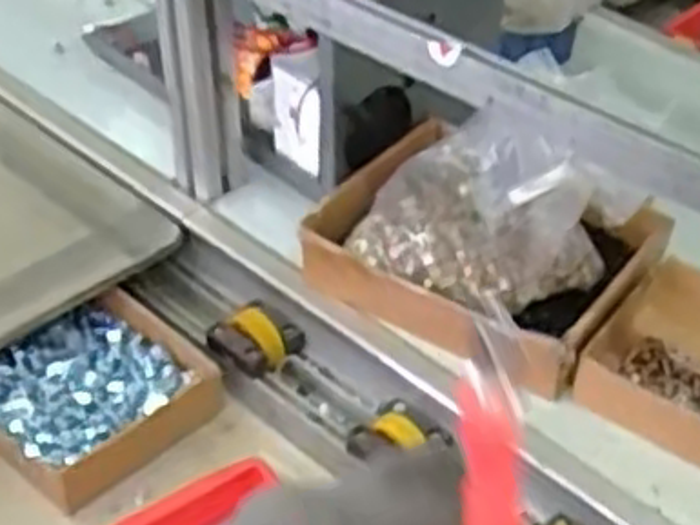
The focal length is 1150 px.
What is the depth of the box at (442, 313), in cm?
82.3
